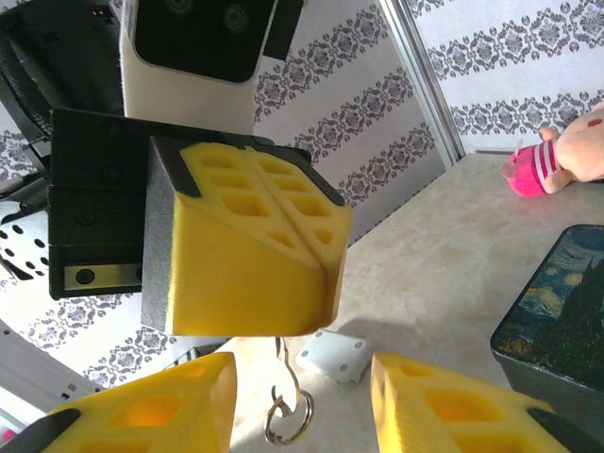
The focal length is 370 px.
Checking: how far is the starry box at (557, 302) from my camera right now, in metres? I'd say 0.324 m.
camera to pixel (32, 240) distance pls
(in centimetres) I'd say 21.4 cm.
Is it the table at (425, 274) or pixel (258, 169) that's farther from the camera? My answer is the table at (425, 274).
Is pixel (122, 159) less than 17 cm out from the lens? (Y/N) Y
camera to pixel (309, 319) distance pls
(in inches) Close to 3.1 in.
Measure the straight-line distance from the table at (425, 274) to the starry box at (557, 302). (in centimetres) Somewhere around 25.8 cm.
